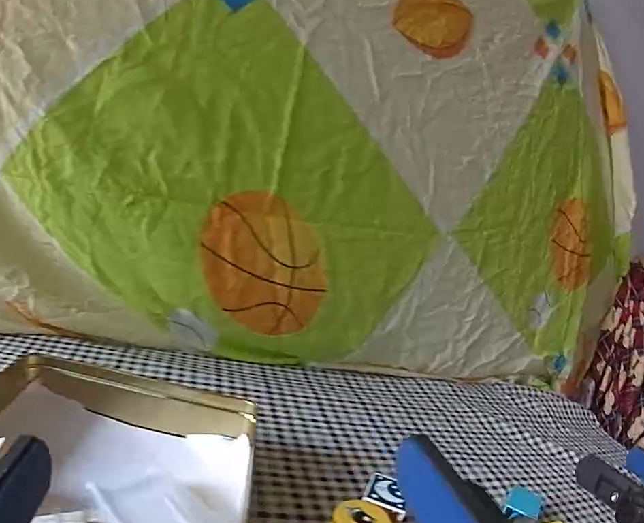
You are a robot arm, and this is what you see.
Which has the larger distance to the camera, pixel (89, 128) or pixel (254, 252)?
pixel (254, 252)
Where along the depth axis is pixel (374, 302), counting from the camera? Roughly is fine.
52 cm
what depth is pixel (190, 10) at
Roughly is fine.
38 cm
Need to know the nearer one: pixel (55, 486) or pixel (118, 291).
pixel (55, 486)
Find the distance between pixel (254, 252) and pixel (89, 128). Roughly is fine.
22 cm
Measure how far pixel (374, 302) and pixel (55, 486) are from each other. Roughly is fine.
41 cm
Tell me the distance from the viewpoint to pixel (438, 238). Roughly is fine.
54 cm
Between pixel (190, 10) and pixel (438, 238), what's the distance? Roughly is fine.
40 cm
